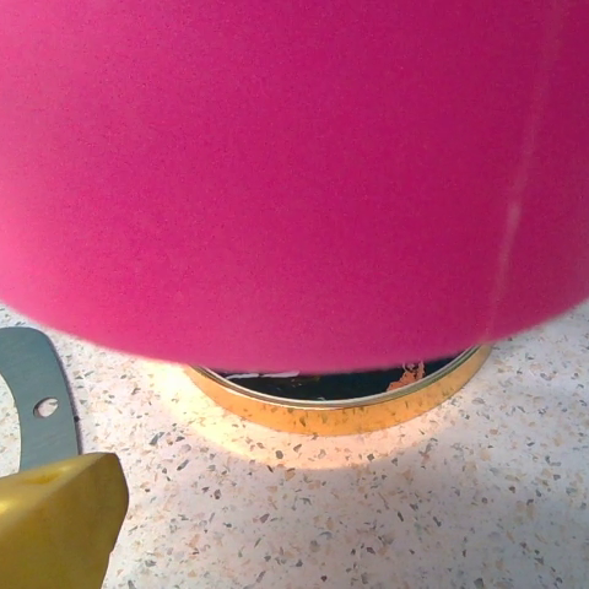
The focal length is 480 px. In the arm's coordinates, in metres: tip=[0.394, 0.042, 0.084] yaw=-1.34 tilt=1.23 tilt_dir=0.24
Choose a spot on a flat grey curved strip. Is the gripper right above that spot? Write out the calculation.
Flat grey curved strip: pixel (28, 381)
Going straight down, the gripper lands at: (363, 579)
Offset right in the picture ~ -0.139 m
Offset up in the picture ~ 0.073 m
Picture right, in the arm's axes = (cos(yaw), sin(yaw)) = (cos(-1.34), sin(-1.34)) = (0.229, -0.973)
Picture up, in the arm's axes = (-sin(yaw), cos(yaw)) = (0.973, 0.229)
Move = offset right * picture right + offset up * picture up = -0.139 * (0.229, -0.973) + 0.073 * (0.973, 0.229) = (0.039, 0.152) m
New position = tip + move = (0.394, 0.042) + (0.039, 0.152) = (0.433, 0.194) m
Length of the move = sqrt(0.039**2 + 0.152**2) = 0.157 m
Lined up (within 0.02 m)? 0.157 >= 0.02, so no
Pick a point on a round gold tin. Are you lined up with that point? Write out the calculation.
Round gold tin: pixel (341, 399)
Going straight down, the gripper lands at: (363, 579)
Offset right in the picture ~ -0.007 m
Offset up in the picture ~ 0.051 m
Picture right, in the arm's axes = (cos(yaw), sin(yaw)) = (cos(-1.34), sin(-1.34)) = (0.229, -0.973)
Picture up, in the arm's axes = (-sin(yaw), cos(yaw)) = (0.973, 0.229)
Move = offset right * picture right + offset up * picture up = -0.007 * (0.229, -0.973) + 0.051 * (0.973, 0.229) = (0.048, 0.018) m
New position = tip + move = (0.394, 0.042) + (0.048, 0.018) = (0.442, 0.060) m
Length of the move = sqrt(0.048**2 + 0.018**2) = 0.051 m
Lined up (within 0.02 m)? 0.051 >= 0.02, so no
